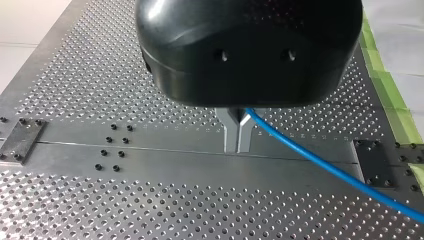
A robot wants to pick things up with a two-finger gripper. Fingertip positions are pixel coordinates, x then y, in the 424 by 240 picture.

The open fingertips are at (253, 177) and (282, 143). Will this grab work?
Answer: No

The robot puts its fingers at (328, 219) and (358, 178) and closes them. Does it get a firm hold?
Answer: Yes

